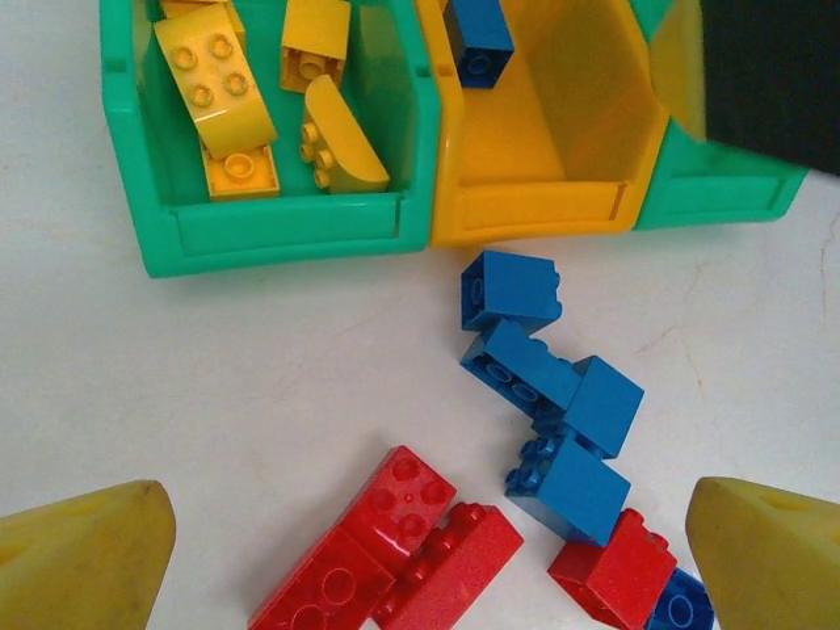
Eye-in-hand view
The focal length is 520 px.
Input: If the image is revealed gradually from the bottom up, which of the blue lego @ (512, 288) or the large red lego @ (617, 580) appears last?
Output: the blue lego
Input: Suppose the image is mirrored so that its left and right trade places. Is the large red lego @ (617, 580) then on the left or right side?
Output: left
